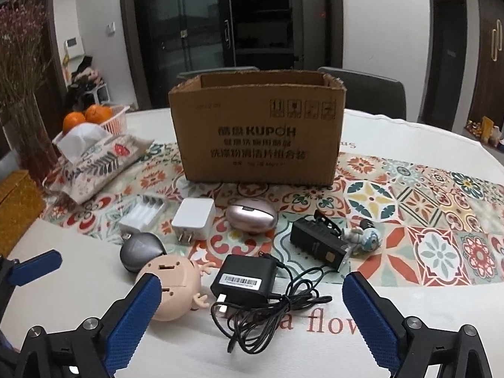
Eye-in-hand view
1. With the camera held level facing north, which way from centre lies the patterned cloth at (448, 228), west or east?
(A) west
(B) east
B
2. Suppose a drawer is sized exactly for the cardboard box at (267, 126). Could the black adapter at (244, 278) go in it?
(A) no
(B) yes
B
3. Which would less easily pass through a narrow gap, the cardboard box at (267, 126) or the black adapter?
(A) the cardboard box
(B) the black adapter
A
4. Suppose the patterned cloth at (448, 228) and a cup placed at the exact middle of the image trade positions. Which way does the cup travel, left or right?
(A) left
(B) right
B
